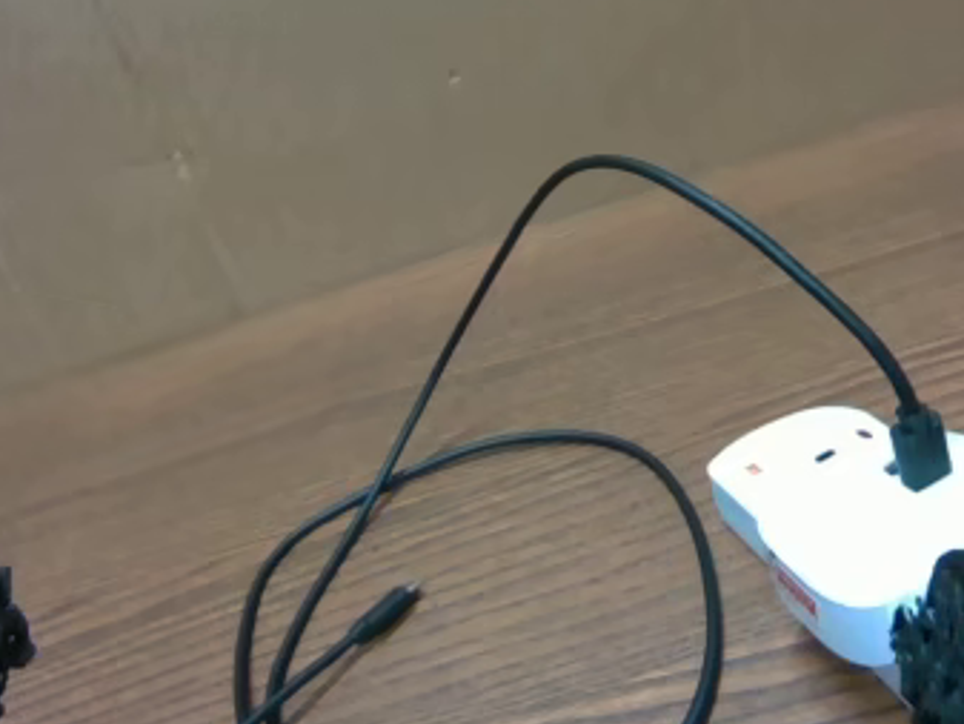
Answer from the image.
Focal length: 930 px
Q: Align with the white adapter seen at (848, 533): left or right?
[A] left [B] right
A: [B] right
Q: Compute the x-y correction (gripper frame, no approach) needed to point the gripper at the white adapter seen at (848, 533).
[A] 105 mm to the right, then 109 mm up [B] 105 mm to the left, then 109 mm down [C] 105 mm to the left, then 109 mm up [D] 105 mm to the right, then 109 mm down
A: [D] 105 mm to the right, then 109 mm down
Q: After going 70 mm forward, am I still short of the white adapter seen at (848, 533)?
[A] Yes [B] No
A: [A] Yes
